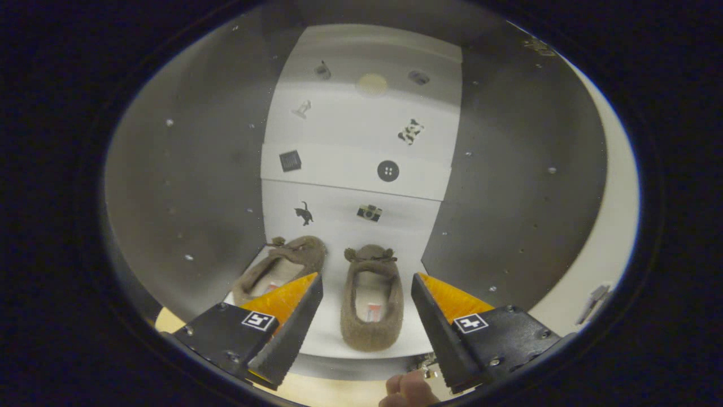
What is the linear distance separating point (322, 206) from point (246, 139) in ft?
0.64

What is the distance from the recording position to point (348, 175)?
12.29 inches

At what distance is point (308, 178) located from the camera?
311 millimetres

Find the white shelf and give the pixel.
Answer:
(330, 339)

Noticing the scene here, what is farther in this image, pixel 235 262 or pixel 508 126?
pixel 235 262

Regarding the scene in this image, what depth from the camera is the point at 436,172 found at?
12.42 inches

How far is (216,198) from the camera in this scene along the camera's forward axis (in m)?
0.18

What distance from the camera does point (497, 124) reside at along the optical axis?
0.19m

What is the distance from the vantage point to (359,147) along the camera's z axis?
0.973 feet

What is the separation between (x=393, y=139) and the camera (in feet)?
0.96

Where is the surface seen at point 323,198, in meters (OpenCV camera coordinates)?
(-0.078, -0.015, 0.324)

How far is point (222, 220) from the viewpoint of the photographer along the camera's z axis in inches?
7.83

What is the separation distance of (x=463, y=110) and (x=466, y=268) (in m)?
0.32

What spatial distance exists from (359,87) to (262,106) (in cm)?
17.5

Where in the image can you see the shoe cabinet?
[186, 181]

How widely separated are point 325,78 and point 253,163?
0.721ft

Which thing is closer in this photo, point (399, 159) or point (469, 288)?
point (469, 288)

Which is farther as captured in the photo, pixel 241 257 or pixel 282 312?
pixel 241 257

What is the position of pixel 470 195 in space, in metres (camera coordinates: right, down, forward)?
(0.163, -0.018, 0.253)
